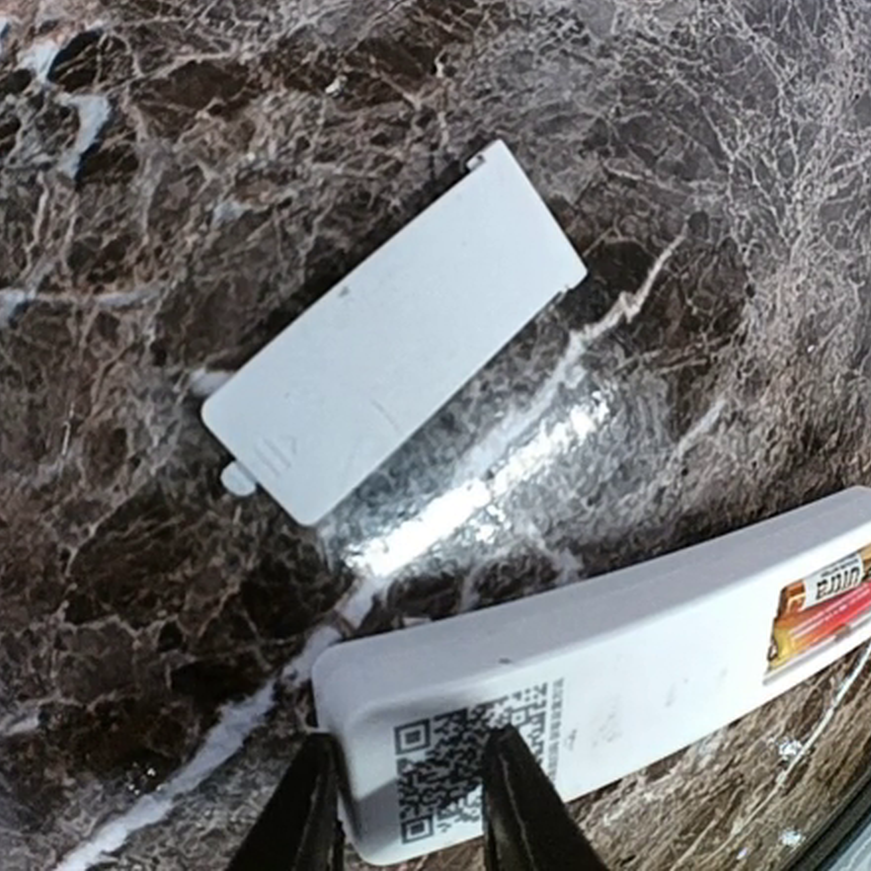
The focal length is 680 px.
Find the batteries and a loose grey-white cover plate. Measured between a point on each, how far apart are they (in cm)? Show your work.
Batteries: pixel (828, 605), depth ≈ 12.5 cm
Loose grey-white cover plate: pixel (395, 326), depth ≈ 9.6 cm
Gap in the image plane ≈ 11.1 cm
Depth gap = 12.5 − 9.6 = 2.9 cm
Straight-line distance = √(gap in the image plane² + depth gap²) = √(11.1² + 2.9²) = 11.5 cm
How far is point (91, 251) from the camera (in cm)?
8.2
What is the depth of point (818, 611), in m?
0.12
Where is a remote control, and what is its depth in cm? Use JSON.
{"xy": [634, 664], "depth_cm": 10.2}
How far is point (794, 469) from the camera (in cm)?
14.4
